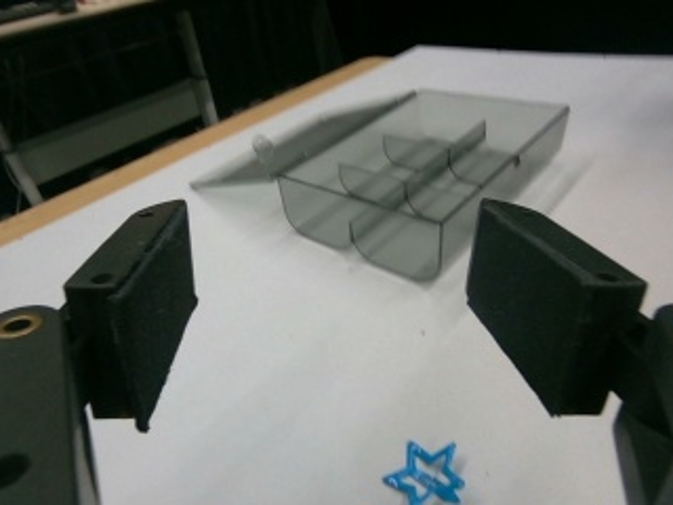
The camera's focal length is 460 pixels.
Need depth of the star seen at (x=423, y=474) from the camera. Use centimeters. approx. 18.1 centimeters
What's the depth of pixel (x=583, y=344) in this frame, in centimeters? approx. 7.8 centimeters
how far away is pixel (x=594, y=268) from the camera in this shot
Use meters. approx. 0.079 meters
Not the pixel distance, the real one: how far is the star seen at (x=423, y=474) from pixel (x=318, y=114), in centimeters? approx. 42.8 centimeters
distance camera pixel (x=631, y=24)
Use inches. approx. 30.0 inches
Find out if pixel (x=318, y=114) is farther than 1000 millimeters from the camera no
